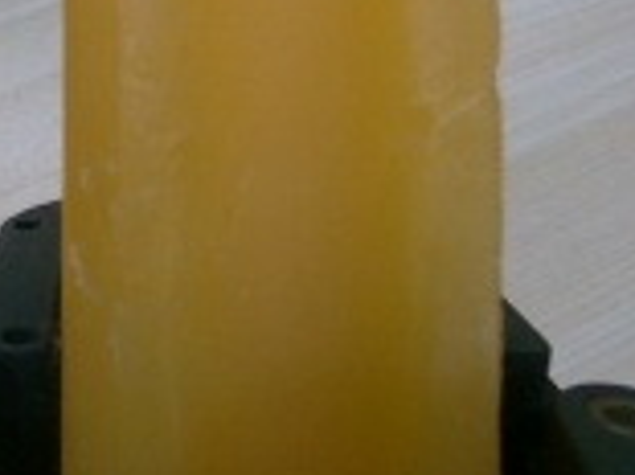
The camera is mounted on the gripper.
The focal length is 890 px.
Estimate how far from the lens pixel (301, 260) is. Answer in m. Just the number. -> 0.066
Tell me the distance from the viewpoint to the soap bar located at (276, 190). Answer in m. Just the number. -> 0.065
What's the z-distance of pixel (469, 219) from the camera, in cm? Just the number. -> 7.1
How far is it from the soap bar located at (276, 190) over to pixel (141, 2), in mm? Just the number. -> 17
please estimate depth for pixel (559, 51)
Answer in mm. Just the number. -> 252
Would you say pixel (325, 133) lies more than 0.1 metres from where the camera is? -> No
